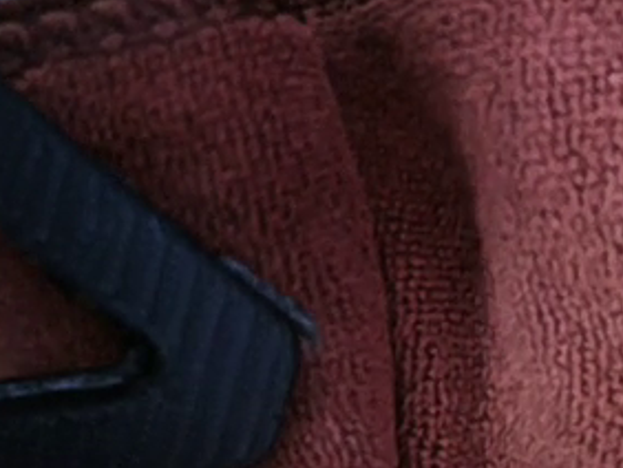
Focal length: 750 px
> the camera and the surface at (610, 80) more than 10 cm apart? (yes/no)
No
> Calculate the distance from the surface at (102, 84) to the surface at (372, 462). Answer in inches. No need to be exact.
2 in
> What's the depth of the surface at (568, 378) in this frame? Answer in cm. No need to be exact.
7 cm
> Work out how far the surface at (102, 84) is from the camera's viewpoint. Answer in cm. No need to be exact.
7 cm
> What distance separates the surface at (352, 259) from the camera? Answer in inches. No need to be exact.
3 in
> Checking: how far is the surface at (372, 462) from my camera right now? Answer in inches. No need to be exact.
3 in
